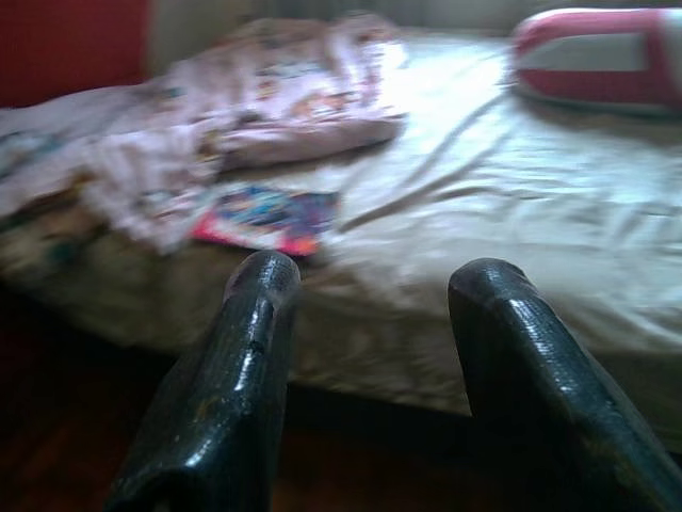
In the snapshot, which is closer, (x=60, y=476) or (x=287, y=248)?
(x=287, y=248)

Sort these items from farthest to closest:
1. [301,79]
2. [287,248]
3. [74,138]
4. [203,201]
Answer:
[301,79] > [74,138] > [203,201] > [287,248]

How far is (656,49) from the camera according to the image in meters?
0.88

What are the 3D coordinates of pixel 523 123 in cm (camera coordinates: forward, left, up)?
(96.0, -40.9, 29.1)

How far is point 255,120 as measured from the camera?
33.79 inches

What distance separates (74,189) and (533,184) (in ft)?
2.52

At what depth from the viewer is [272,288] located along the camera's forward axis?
83mm

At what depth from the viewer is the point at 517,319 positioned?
71mm

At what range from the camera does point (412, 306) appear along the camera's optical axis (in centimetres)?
58.4

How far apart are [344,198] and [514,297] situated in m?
0.66

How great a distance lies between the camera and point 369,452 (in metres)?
0.84

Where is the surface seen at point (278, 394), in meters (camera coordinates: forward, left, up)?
(0.075, 0.011, -0.024)

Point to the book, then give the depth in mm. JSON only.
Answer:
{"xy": [266, 219], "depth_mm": 683}

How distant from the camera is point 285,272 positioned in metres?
0.10

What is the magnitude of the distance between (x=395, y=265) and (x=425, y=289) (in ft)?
0.18

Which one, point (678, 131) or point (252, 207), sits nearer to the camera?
point (252, 207)

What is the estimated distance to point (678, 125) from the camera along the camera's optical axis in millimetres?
931

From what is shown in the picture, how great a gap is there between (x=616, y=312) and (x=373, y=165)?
470 mm
